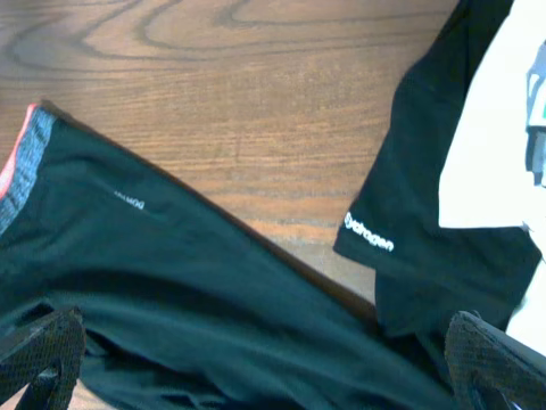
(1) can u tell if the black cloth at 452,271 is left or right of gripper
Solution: Going by the photo, right.
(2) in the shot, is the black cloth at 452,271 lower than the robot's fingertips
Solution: No.
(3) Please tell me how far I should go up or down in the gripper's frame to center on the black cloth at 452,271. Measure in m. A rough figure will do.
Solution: It's 0.10 metres down in the gripper's frame.
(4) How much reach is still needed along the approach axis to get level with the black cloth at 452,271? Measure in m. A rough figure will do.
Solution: About 0.18 metres along the axis.
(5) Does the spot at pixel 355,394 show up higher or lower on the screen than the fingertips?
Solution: In the photo, the spot at pixel 355,394 appears lower than the fingertips.
